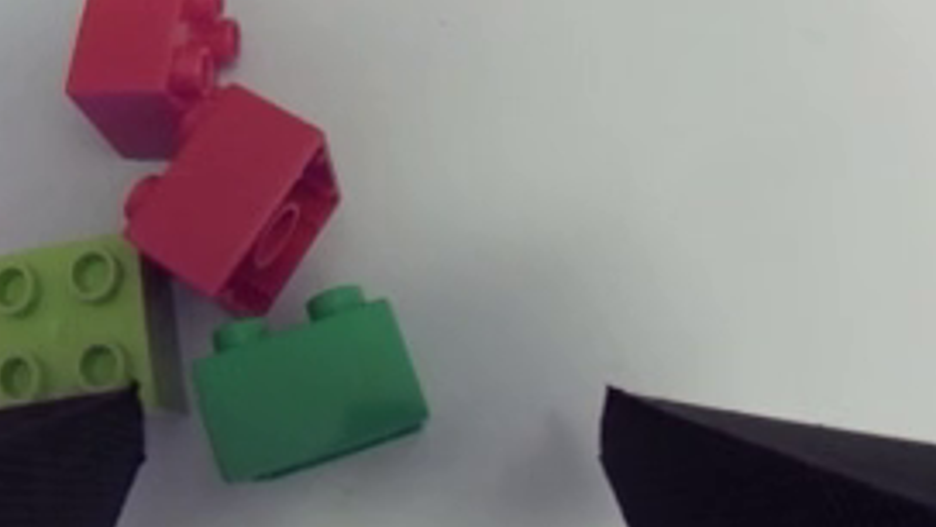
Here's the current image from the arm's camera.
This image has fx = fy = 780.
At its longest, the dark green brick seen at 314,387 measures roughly 3.3 centimetres.
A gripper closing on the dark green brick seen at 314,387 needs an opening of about 2.1 centimetres.
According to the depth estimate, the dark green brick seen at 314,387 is 11.4 centimetres from the camera.
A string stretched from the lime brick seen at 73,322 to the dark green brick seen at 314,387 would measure 4.7 centimetres.
